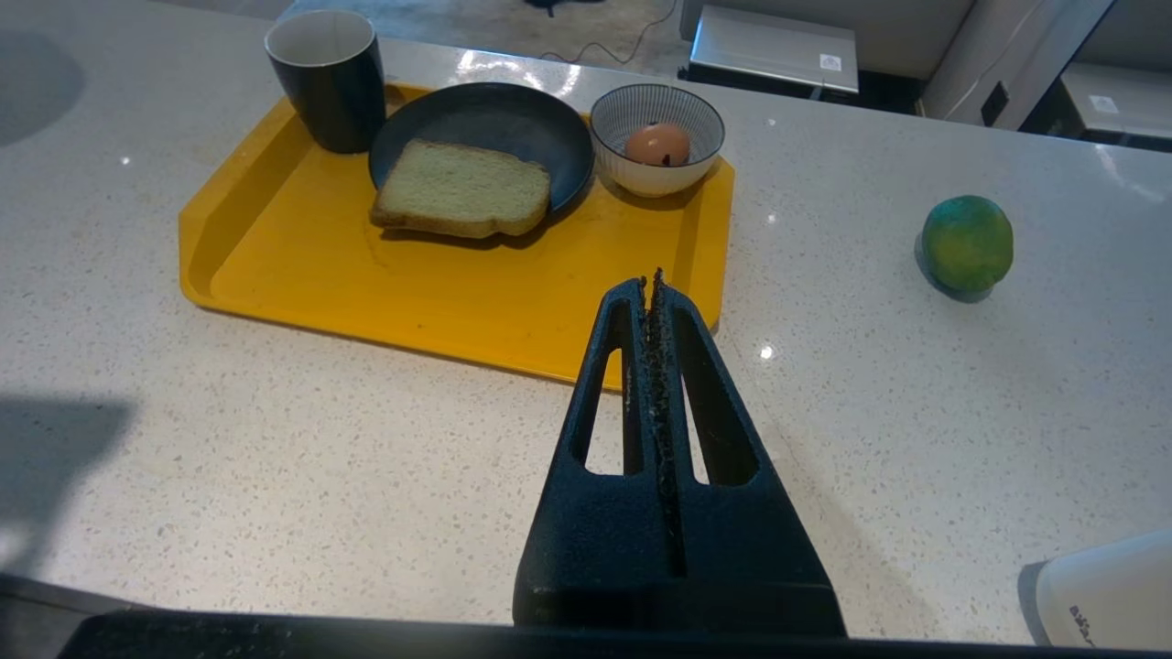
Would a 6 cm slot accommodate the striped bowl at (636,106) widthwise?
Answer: no
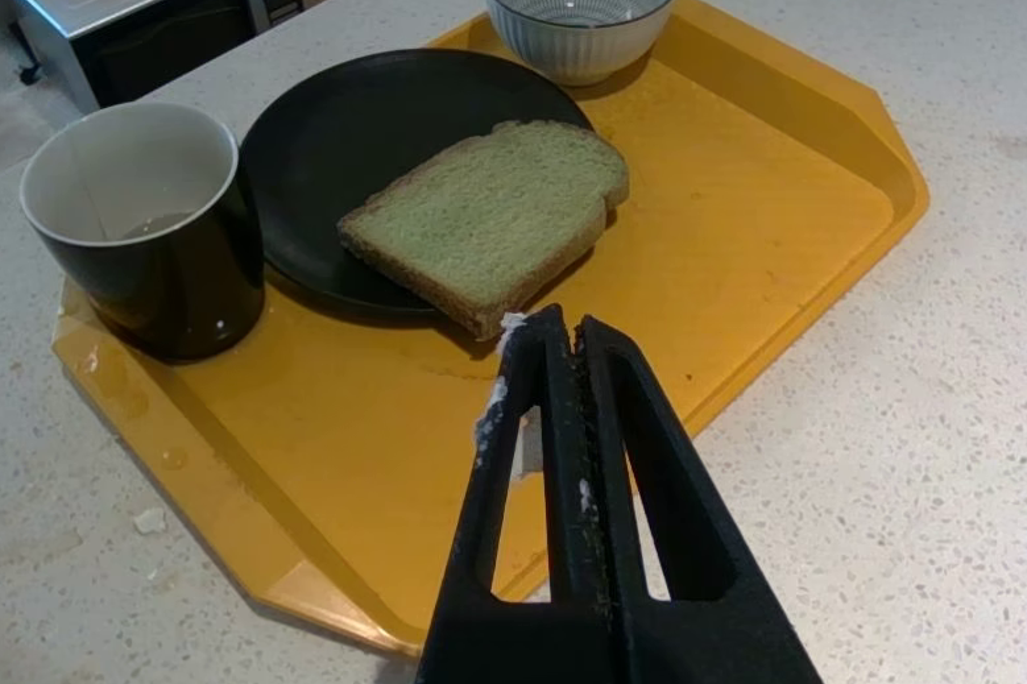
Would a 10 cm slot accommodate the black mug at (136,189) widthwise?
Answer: yes
